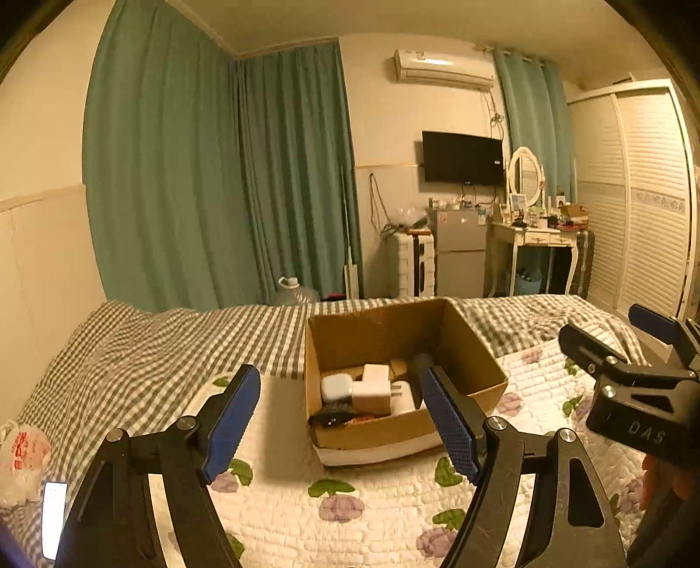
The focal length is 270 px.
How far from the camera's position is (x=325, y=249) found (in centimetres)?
227.3

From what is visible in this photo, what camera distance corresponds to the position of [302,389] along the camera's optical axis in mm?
393

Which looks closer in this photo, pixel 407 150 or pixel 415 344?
pixel 415 344

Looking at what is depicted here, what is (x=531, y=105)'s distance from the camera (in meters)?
1.463

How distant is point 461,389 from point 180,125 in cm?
171.4

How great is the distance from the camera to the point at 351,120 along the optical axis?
1850mm

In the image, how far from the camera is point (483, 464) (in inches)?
2.46

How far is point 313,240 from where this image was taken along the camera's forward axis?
2230mm

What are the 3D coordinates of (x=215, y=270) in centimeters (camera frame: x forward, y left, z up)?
(157.9, 79.2, 18.4)

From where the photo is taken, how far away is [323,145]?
195.6cm

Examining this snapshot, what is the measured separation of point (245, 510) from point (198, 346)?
34.4cm

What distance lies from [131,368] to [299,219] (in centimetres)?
197.8

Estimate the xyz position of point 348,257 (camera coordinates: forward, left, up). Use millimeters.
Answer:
(2275, -69, 357)

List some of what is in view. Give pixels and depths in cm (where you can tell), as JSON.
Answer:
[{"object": "cardboard box", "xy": [464, 346], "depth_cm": 34.2}, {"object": "checked blanket", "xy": [145, 348], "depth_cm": 46.0}, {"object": "floral quilt", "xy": [350, 515], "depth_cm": 22.4}, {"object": "black remote", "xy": [332, 415], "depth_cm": 22.5}, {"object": "rounded white case", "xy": [336, 386], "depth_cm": 37.4}, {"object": "crumpled plastic bag", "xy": [21, 454]}]

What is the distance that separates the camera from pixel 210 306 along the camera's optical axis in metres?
1.491

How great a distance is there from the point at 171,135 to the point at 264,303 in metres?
1.629

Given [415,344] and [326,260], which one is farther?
[326,260]

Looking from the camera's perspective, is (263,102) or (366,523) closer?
(366,523)
